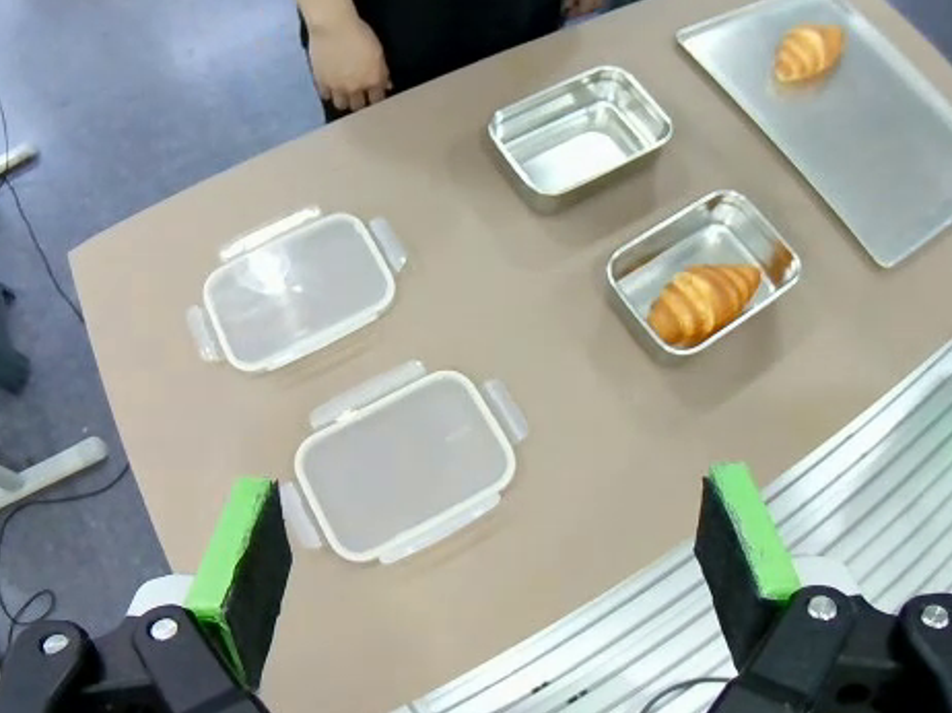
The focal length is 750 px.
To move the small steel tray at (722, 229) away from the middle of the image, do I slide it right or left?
right
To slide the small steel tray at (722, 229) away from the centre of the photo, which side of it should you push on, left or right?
left
